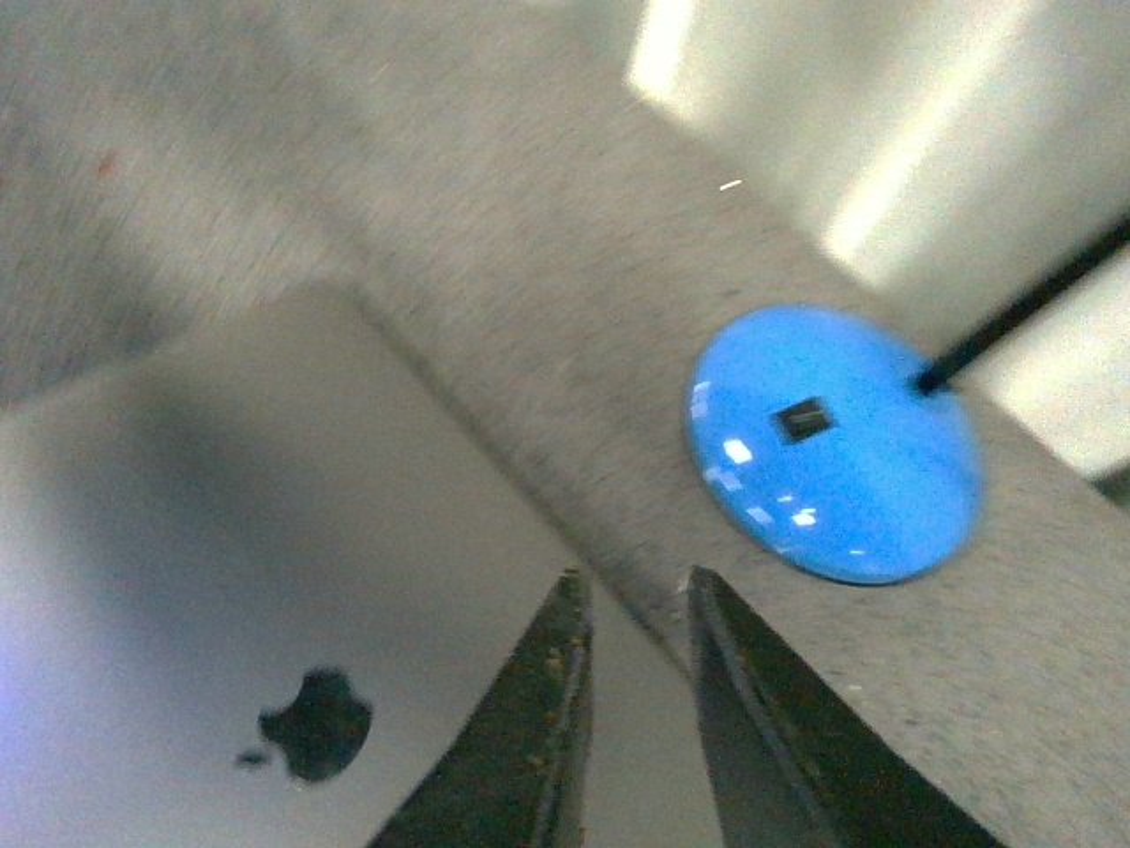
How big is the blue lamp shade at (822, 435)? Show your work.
Physical span ≈ 13.5 cm
Endpoints: (706, 350), (965, 540)
Apparent span = √((965 − 706)² + (540 − 350)²) = 321 px
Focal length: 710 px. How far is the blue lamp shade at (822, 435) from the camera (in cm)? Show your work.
Depth = focal length × physical span / apparent span = 710 × 13.5 / 321 = 29.9 cm
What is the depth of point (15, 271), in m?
0.28
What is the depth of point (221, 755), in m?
0.20
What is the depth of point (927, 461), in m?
0.29
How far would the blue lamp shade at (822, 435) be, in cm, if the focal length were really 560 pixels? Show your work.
Depth = focal length × physical span / apparent span = 560 × 13.5 / 321 = 23.6 cm
